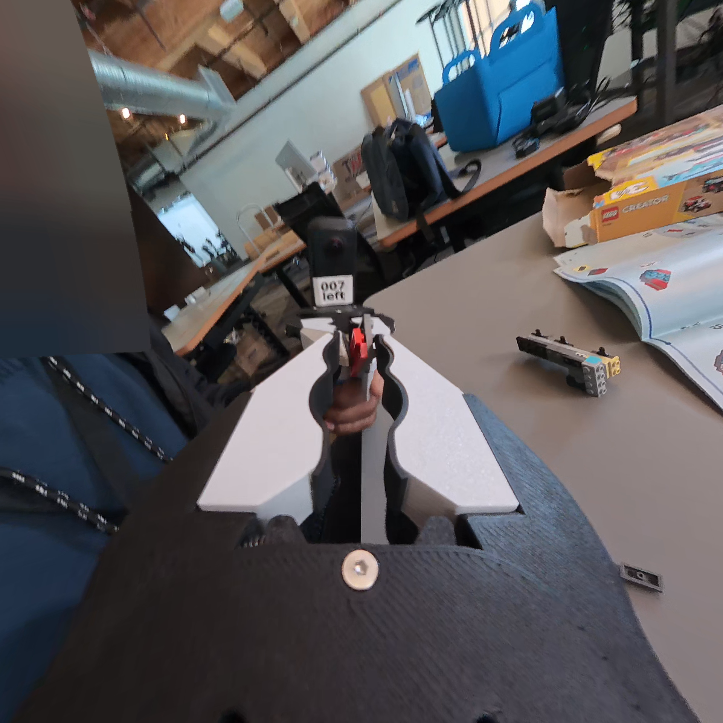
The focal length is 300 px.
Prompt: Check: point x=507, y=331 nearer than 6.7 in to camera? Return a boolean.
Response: False

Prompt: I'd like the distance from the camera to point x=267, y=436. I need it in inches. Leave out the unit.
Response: 3.1

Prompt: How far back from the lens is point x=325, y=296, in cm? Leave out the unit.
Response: 30.6

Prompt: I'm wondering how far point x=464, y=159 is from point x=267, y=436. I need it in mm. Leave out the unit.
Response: 1555

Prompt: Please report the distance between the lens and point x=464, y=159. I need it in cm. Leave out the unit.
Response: 128.0

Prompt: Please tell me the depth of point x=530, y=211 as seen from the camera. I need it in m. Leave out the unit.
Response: 1.032

